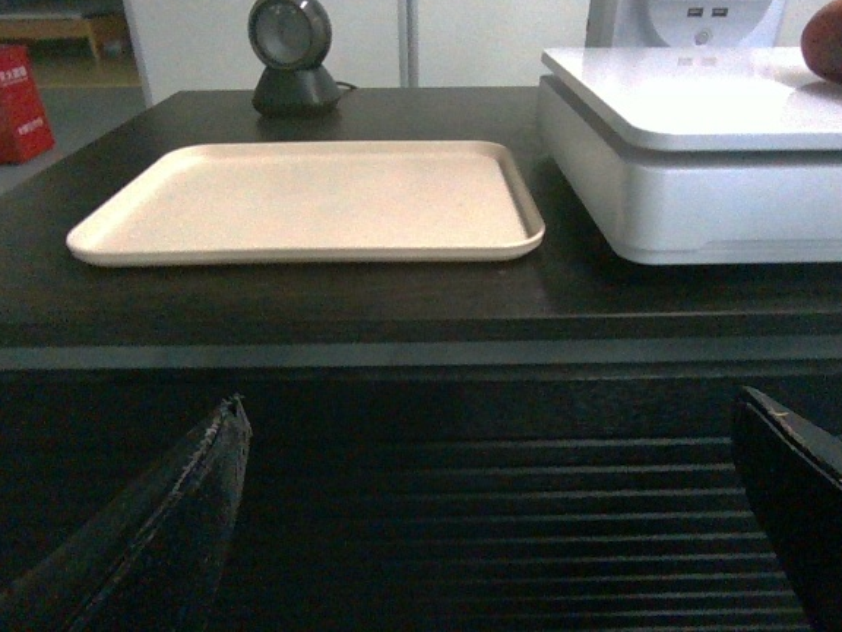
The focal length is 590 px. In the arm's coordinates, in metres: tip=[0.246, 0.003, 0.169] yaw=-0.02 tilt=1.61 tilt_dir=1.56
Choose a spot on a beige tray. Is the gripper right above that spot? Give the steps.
Beige tray: at (310, 202)
Where the gripper would land: below the image
Gap right in the image ≈ -0.101 m
Gap up in the image ≈ 0.350 m
Image right, in the arm's axes = (cos(yaw), sin(yaw)) = (cos(-0.02), sin(-0.02)) = (1.000, -0.020)
Image up, in the arm's axes = (-sin(yaw), cos(yaw)) = (0.020, 1.000)
Move = gap right · image right + gap up · image up = -0.101 · (1.000, -0.020) + 0.350 · (0.020, 1.000) = (-0.094, 0.352) m
Target = tip + move = (0.246, 0.003) + (-0.094, 0.352) = (0.152, 0.355) m
Distance to move = √((-0.094)² + 0.352²) = 0.364 m
Lined up (within 0.02 m)? 0.364 ≥ 0.02, so no
